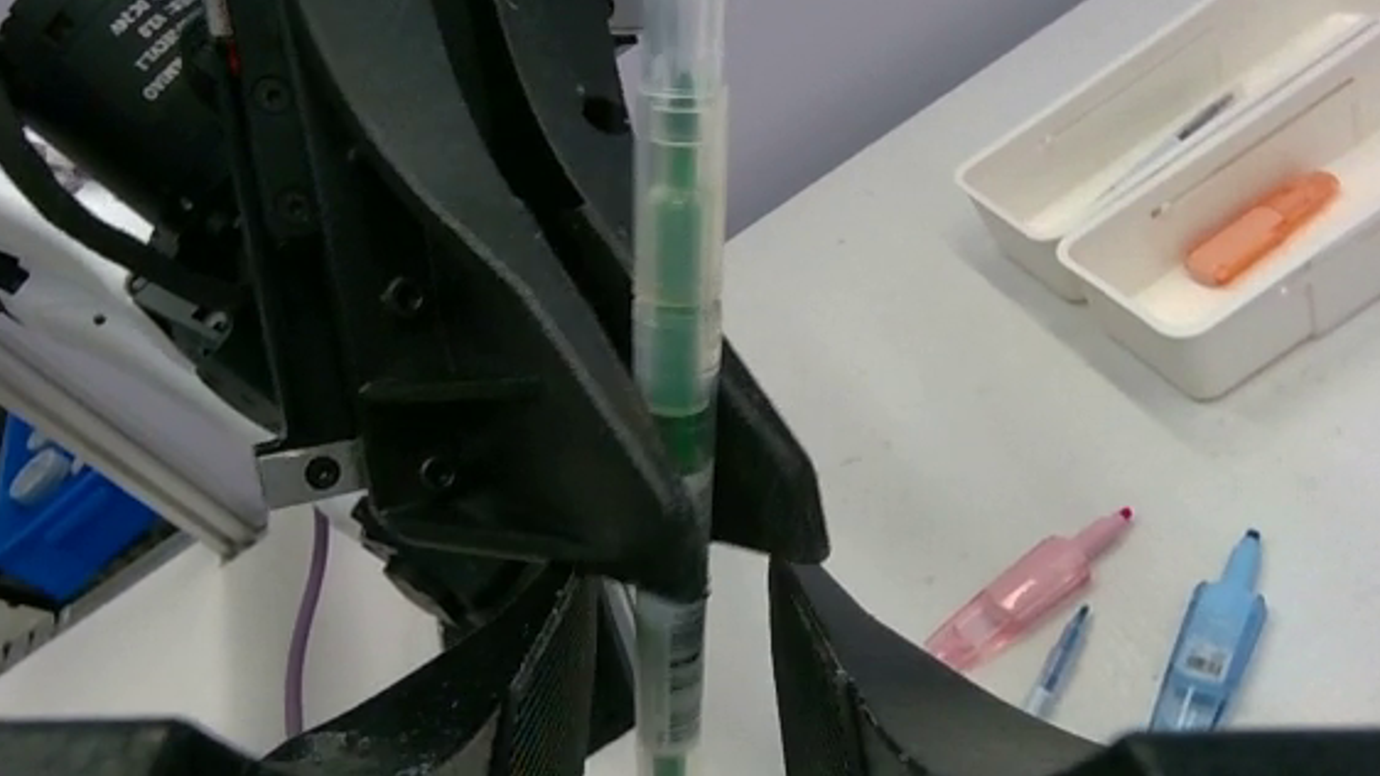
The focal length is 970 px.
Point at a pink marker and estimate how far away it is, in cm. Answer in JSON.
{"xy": [1047, 578], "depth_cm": 43.3}
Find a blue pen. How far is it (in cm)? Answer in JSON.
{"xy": [1226, 615], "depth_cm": 38.4}
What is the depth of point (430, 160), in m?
0.133
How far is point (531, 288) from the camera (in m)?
0.124
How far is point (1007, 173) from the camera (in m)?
0.562
